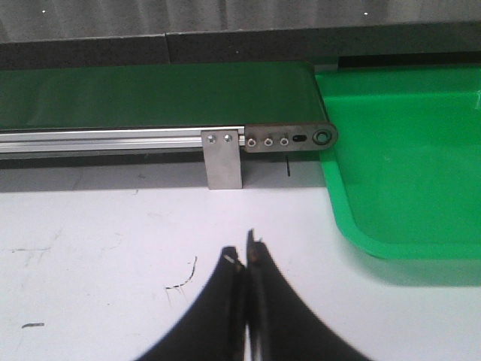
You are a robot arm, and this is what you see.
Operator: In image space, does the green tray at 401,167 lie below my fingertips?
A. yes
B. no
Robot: B.
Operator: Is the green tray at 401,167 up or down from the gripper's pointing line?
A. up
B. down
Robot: B.
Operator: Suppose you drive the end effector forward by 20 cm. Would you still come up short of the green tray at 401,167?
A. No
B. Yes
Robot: B.
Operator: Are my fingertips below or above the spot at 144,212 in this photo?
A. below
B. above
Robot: A.
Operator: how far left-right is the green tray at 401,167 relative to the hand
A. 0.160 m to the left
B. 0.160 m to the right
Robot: B.
